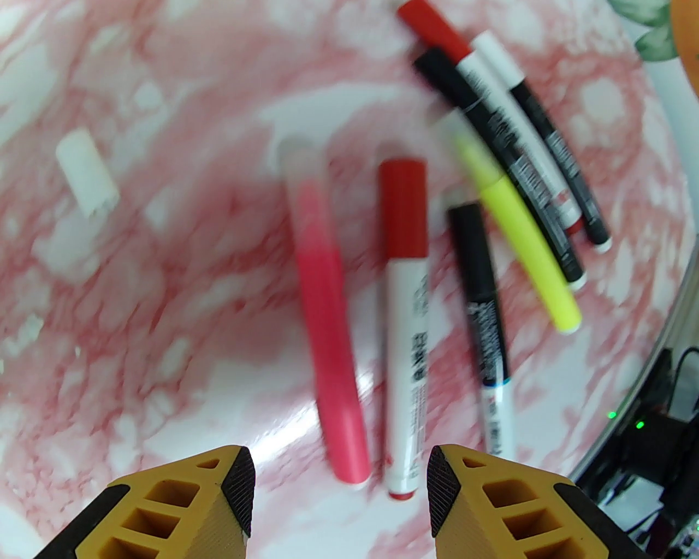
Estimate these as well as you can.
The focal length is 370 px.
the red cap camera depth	13 centimetres.
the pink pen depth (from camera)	13 centimetres.
